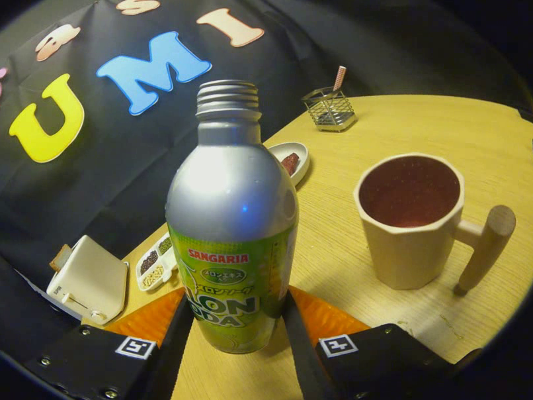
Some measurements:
To pick up the silver bottle located at (x=232, y=209), how wide is it across? Answer: ~5.8cm
Compare the white toaster located at (x=89, y=282) with the silver bottle located at (x=232, y=209): which one is closer to the camera? Answer: The silver bottle
I want to know how far the wooden table located at (x=404, y=123) is from the camera. Answer: ~33.8cm
depth from camera for the orange coaster located at (x=143, y=321) Answer: ~9.1cm
What's the camera depth reading for the beige cup located at (x=407, y=229)? Answer: ~9.6cm
